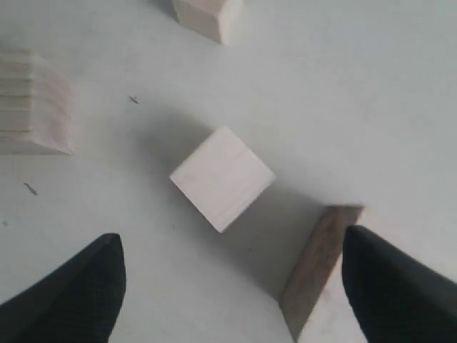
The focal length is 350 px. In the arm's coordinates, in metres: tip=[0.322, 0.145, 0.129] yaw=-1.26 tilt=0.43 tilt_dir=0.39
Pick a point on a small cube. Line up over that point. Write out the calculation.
Small cube: at (223, 176)
Spot straight below the gripper: (232, 222)
Gap right in the image ~ -0.007 m
Gap up in the image ~ 0.028 m
Image right, in the arm's axes = (cos(yaw), sin(yaw)) = (cos(-1.26), sin(-1.26)) = (0.306, -0.952)
Image up, in the arm's axes = (-sin(yaw), cos(yaw)) = (0.952, 0.306)
Move = gap right * image right + gap up * image up = -0.007 * (0.306, -0.952) + 0.028 * (0.952, 0.306) = (0.025, 0.015) m
Goal = tip + move = (0.322, 0.145) + (0.025, 0.015) = (0.347, 0.160) m
Length of the move = sqrt(0.025**2 + 0.015**2) = 0.029 m
Lined up before moving (within 0.02 m)? 0.029 >= 0.02, so no
